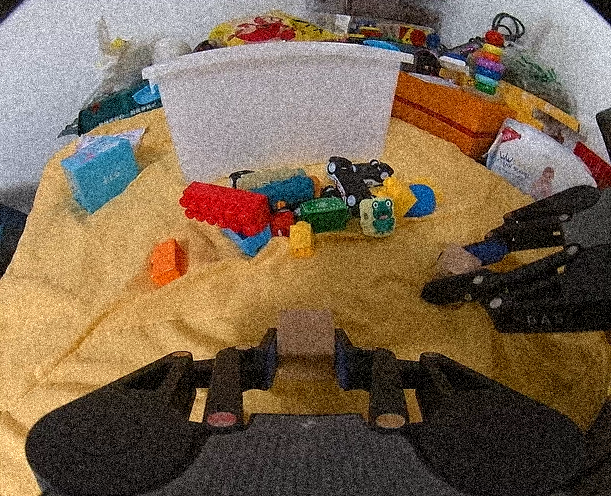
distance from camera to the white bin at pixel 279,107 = 9.2 inches.
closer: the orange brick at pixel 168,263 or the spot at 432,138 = The orange brick at pixel 168,263.
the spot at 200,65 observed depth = 6.9 inches.
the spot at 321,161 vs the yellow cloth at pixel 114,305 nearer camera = The yellow cloth at pixel 114,305.
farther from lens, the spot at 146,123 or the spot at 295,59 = The spot at 146,123.
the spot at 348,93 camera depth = 9.3 inches.
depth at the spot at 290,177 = 9.1 inches.
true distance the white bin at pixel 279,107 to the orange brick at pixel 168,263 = 6.7 inches.
